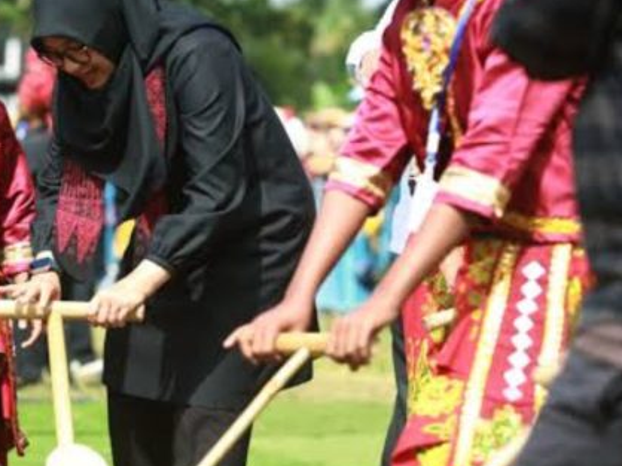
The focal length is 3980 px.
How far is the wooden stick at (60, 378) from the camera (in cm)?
1080.2
